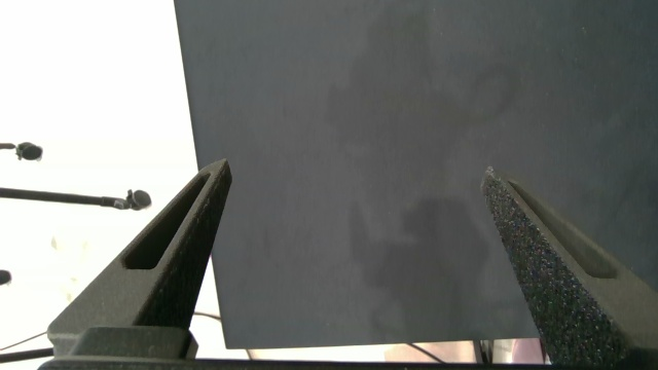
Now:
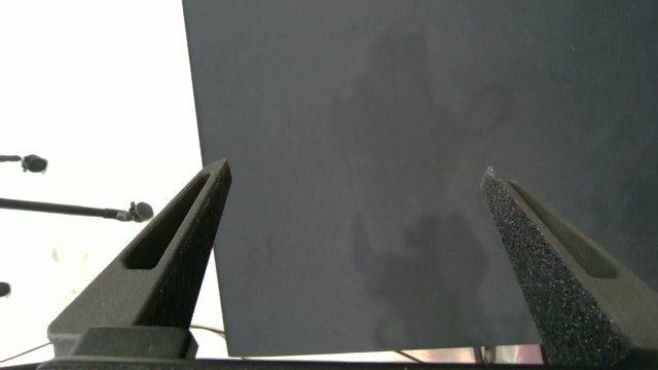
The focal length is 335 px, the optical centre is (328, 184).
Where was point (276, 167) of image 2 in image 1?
[271, 156]
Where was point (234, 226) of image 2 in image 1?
[230, 217]
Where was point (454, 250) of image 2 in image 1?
[456, 242]
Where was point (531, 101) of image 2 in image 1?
[537, 87]
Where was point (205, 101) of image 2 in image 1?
[197, 88]
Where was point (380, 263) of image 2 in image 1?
[380, 255]
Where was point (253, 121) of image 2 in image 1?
[248, 109]
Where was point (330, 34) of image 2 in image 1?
[327, 16]
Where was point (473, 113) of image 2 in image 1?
[477, 100]
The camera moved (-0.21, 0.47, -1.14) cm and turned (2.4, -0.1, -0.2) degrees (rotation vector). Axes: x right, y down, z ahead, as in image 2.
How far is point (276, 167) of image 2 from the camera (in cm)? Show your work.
Match in image 1: (271, 156)
Lens distortion: small
With the camera's turn undone = (271, 156) rotated by (-2.4, 0.1, 0.2) degrees = (272, 170)
Parallax in x = 272 - 276 = -4 px, too small to triangulate
Estimated depth ≈ 38.5 cm
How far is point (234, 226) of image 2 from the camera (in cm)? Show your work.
Match in image 1: (230, 217)
Lens distortion: small
With the camera's turn undone = (230, 217) rotated by (-2.4, 0.1, 0.2) degrees = (230, 231)
Parallax in y = 231 - 226 = 5 px, too small to triangulate
Estimated depth ≈ 40.0 cm
